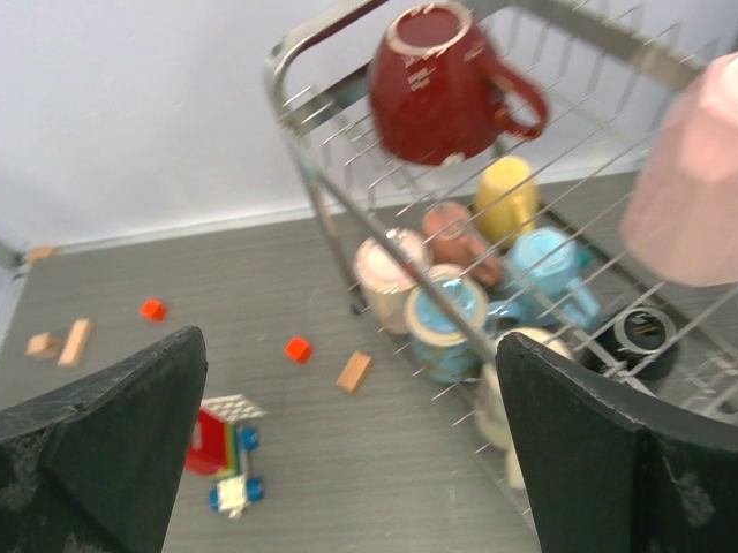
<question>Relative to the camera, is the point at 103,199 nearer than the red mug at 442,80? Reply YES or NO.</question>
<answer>NO.</answer>
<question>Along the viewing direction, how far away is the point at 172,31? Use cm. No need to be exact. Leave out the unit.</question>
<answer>58</answer>
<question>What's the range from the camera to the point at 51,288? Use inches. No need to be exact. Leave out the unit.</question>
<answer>34</answer>
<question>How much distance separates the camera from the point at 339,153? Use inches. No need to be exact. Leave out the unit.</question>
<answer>30</answer>
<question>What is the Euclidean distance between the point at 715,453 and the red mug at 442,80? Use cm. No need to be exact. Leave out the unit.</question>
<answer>32</answer>
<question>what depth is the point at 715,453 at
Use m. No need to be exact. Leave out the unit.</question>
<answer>0.06</answer>
